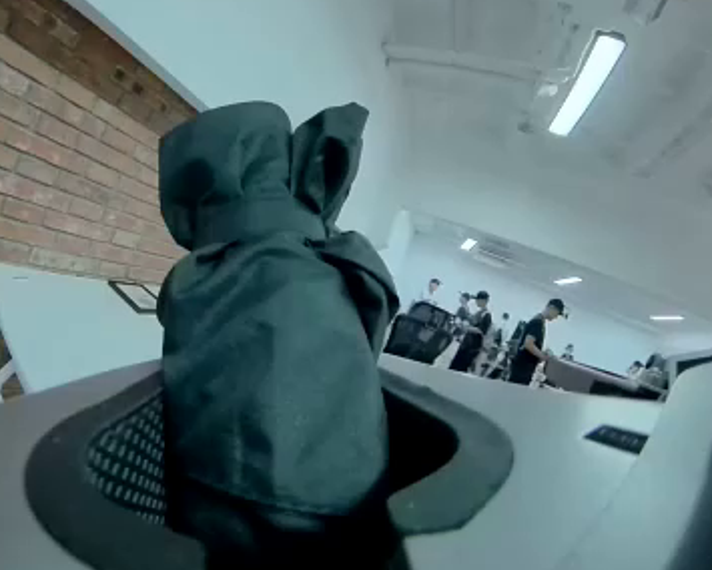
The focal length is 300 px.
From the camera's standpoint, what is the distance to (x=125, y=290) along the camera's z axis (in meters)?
0.792

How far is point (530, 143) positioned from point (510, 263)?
282.7 cm

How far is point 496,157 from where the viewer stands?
325.3 cm

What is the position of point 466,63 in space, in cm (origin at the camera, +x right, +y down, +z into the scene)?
(86.5, -145.6, 179.2)

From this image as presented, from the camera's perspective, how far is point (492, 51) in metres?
2.086

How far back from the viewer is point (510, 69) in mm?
1705

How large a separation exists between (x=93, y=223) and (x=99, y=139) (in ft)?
0.855

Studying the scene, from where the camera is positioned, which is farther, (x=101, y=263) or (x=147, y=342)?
(x=101, y=263)

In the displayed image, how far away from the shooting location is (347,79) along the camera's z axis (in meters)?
1.532

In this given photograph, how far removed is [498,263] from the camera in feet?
18.094

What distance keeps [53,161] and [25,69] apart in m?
0.249

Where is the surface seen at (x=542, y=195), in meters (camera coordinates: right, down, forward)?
(2.087, -0.862, 3.195)

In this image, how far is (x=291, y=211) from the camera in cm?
9.9

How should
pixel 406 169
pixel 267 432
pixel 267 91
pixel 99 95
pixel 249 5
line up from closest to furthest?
pixel 267 432 < pixel 99 95 < pixel 249 5 < pixel 267 91 < pixel 406 169

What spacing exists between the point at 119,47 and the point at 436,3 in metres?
2.186

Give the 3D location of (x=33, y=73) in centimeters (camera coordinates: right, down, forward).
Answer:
(-70.2, -44.8, 31.1)

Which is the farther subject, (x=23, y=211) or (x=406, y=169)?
(x=406, y=169)

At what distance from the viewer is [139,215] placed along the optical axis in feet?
2.658

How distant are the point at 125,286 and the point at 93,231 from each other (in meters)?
0.222

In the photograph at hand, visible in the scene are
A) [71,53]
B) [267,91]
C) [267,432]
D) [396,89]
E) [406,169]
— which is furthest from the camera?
[406,169]

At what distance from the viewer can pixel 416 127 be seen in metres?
3.389

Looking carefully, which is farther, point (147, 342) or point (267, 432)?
point (147, 342)

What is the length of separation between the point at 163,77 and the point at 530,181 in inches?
143.20
